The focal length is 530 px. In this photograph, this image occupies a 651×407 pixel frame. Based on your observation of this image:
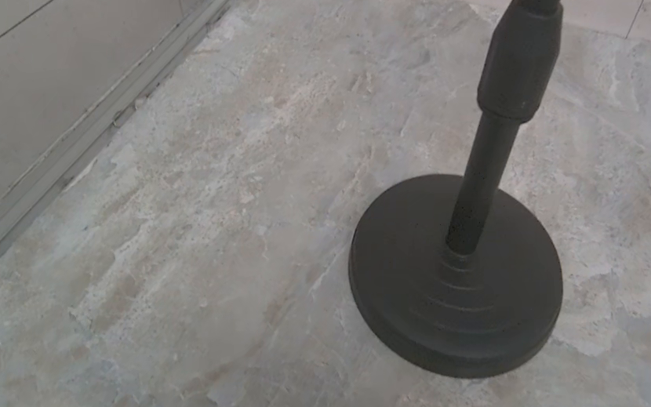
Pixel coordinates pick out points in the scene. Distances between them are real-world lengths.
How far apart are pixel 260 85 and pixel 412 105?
0.356 feet

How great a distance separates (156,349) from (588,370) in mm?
202

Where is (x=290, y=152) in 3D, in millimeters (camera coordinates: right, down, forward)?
(-21, -31, 331)

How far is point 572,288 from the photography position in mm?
271

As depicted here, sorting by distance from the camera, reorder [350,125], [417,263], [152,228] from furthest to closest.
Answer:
[350,125]
[152,228]
[417,263]

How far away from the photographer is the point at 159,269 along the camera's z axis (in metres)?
0.281

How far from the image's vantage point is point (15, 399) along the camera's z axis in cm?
24.3

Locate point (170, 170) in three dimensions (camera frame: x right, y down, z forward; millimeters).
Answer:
(-92, -20, 324)

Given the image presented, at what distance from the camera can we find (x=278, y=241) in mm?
290

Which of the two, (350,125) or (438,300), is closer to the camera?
(438,300)

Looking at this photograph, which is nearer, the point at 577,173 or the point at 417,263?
the point at 417,263

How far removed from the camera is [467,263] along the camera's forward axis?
0.852 feet

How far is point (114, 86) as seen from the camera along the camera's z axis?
0.407 m

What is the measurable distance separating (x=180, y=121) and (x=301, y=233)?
12.0 centimetres

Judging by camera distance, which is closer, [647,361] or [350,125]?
[647,361]

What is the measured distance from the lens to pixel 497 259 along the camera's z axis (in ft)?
0.858

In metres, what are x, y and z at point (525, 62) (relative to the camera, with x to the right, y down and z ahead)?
(0.069, -0.046, 0.173)

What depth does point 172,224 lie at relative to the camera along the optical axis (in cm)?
29.9

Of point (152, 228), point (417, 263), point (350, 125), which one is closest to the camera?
point (417, 263)

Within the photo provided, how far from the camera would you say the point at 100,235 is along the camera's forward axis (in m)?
0.295

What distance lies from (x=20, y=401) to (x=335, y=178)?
180 millimetres

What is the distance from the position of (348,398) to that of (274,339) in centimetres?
4.3

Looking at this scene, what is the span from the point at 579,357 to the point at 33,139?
13.95 inches
